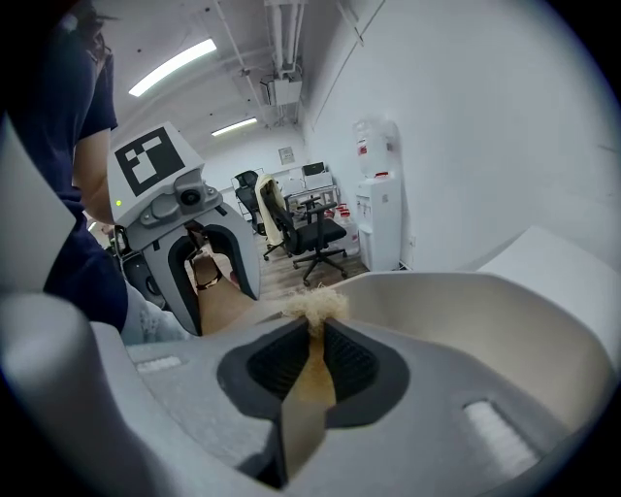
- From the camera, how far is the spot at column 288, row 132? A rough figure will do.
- About 13ft
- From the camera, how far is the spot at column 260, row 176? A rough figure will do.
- About 4ft
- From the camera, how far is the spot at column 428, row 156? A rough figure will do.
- About 2ft
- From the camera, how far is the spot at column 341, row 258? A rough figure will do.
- About 6ft
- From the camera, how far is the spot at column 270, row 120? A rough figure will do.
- About 12ft
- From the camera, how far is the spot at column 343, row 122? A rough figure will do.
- About 5ft
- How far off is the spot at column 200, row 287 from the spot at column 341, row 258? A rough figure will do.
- About 6ft
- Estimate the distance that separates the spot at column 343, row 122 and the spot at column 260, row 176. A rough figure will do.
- About 4ft
